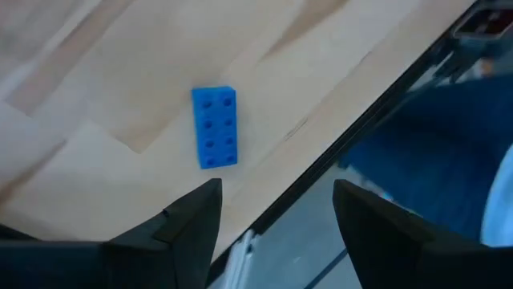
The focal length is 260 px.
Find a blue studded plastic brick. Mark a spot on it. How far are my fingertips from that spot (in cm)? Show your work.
Where the fingertips would meet: at (282, 192), depth ≈ 11.0 cm
Blue studded plastic brick: at (214, 99), depth ≈ 19.9 cm
Ahead = object depth − fingertip depth = 19.9 − 11.0 = 8.9 cm
Right of the fingertips ≈ -4.4 cm
Down from the fingertips ≈ -5.5 cm
Straight-line distance = √(ahead² + right² + down²) = √(8.9² + (-4.4)² + (-5.5)²) = 11.3 cm
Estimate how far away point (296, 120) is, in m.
0.26
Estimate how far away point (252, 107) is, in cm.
23.4
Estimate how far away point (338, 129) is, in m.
0.28
